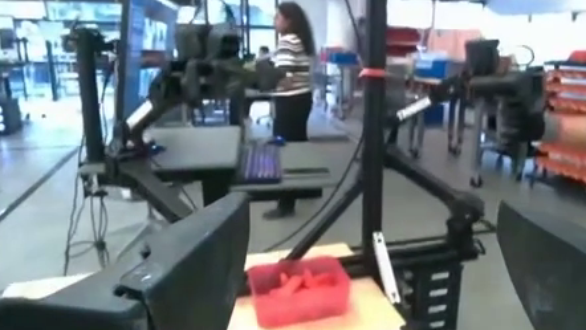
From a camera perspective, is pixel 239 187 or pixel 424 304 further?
pixel 239 187

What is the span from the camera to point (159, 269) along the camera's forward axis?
0.07 m

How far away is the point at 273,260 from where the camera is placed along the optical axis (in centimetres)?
103.4

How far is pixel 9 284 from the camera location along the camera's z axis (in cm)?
272.5

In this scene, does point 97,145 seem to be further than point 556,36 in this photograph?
No

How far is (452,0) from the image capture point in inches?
214.20

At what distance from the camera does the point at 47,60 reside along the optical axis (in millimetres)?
5877

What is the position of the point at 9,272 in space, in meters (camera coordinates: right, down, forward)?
(-1.707, 0.649, 2.861)

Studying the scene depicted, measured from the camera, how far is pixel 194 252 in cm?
7.7

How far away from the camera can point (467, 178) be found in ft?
13.93

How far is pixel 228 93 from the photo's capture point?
0.69 meters

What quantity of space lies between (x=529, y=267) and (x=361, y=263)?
964 millimetres

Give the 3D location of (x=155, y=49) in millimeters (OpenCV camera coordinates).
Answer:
(-465, -398, 1520)

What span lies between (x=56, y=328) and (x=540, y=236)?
0.282ft

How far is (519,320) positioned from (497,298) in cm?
20.4

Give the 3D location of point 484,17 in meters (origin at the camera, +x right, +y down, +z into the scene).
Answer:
(2.514, -1.934, 5.289)

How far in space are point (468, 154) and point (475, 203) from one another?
169.32 inches

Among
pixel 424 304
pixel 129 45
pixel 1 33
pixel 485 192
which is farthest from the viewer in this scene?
pixel 1 33

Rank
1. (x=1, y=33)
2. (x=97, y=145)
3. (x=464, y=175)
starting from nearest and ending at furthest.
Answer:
(x=97, y=145) < (x=464, y=175) < (x=1, y=33)

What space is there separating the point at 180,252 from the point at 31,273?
3228mm

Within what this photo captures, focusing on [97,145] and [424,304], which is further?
[97,145]

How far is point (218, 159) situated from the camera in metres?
1.42

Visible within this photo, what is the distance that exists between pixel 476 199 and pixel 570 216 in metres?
2.90
